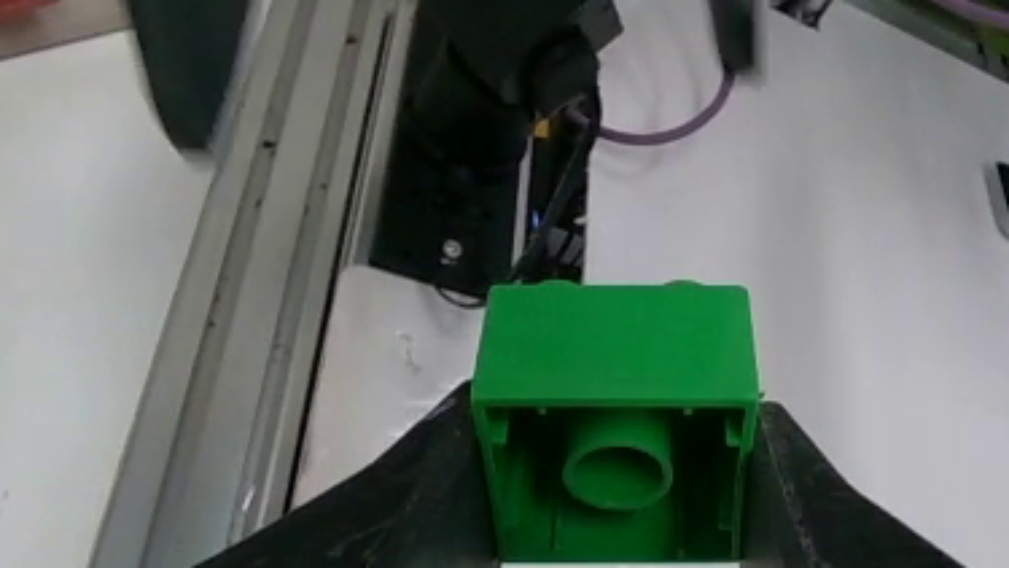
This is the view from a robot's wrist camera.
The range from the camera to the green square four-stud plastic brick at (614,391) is 117 mm.
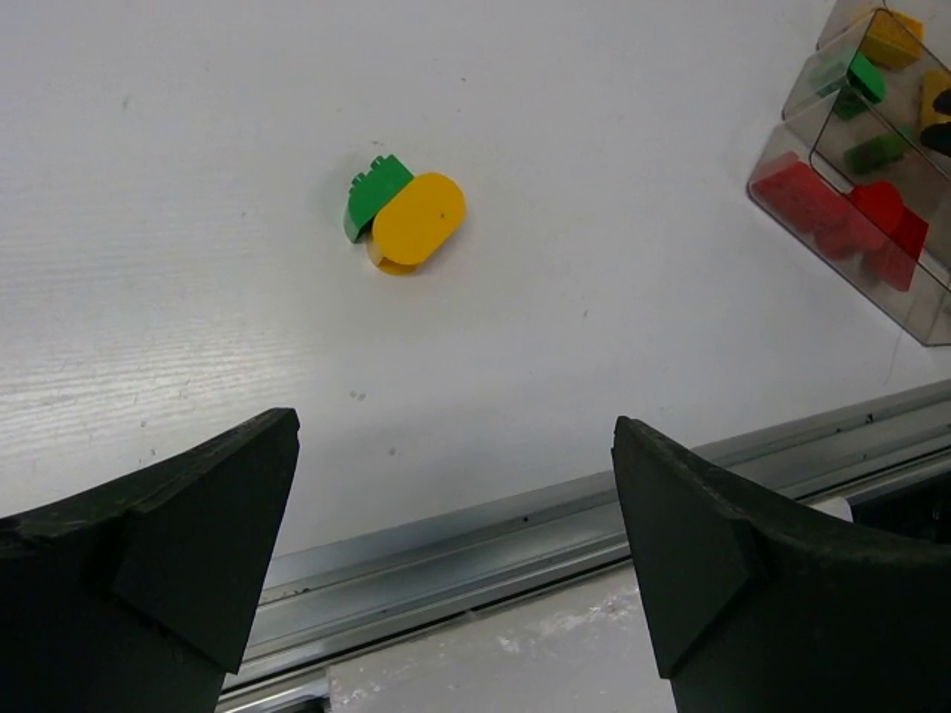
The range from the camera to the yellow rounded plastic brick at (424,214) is 343 mm.
